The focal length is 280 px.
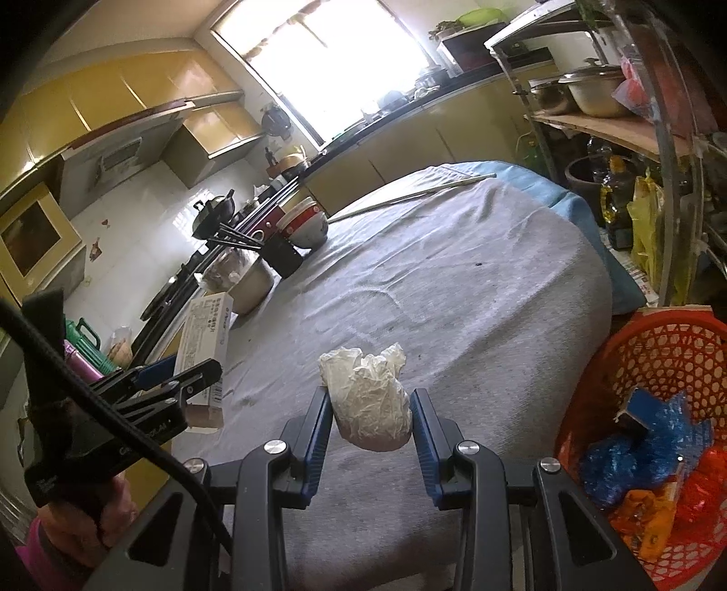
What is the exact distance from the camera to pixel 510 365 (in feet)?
0.585

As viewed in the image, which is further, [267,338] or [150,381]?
[267,338]

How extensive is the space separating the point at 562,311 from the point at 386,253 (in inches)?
11.47

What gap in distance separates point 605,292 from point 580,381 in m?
0.077

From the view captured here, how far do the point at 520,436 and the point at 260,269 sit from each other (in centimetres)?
65.4

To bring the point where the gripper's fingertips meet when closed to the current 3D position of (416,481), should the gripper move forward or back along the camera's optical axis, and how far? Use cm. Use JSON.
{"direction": "forward", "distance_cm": 3.6}

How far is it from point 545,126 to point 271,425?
4.843ft

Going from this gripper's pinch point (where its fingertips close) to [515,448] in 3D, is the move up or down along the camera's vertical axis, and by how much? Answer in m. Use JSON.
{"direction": "down", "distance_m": 0.042}

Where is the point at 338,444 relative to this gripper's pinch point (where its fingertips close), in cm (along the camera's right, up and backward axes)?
(-2.7, -7.2, -9.8)

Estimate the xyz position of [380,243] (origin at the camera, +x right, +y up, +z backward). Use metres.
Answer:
(0.022, 0.129, -0.459)

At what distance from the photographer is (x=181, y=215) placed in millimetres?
1372

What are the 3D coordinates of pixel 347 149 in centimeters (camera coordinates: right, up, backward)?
(-11.9, 98.2, -139.4)

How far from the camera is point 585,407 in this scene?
0.558 ft

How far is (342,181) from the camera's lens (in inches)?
60.24

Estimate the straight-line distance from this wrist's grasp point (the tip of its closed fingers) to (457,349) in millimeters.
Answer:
115

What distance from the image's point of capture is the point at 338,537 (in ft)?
0.528

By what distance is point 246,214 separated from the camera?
1.548m

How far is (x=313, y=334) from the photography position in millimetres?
384

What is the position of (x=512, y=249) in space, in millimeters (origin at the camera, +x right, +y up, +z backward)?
(149, 73, -254)

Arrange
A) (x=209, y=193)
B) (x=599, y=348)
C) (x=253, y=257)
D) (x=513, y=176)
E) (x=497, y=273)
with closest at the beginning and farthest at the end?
(x=599, y=348) < (x=497, y=273) < (x=513, y=176) < (x=253, y=257) < (x=209, y=193)

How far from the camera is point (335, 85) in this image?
155.0cm

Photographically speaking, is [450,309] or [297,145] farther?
[297,145]

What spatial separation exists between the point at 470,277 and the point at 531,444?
17.8cm

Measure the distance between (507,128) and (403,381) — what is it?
61.74 inches

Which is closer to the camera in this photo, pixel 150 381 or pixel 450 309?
pixel 150 381

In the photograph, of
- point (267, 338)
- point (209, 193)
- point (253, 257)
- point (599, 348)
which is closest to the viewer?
point (599, 348)

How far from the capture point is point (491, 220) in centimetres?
31.3
